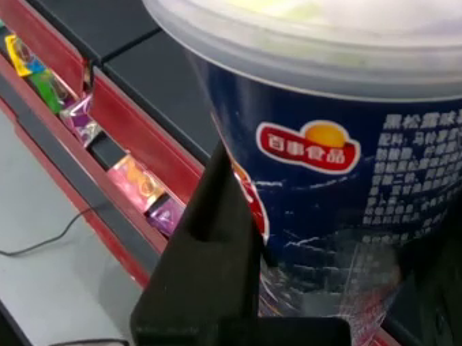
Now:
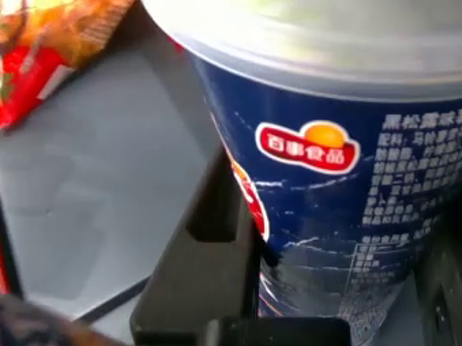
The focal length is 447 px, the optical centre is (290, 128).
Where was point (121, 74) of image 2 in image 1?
out of view
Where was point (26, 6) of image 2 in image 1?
out of view
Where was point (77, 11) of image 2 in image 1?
out of view
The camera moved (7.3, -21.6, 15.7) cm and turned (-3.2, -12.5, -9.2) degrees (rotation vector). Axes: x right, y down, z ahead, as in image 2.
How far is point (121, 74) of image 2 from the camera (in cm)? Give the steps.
Same point in image 1: out of view, so can't triangulate
Depth by eye ~ 34.2 cm
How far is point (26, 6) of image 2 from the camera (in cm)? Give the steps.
Same point in image 1: out of view, so can't triangulate
Depth by eye ~ 29.3 cm
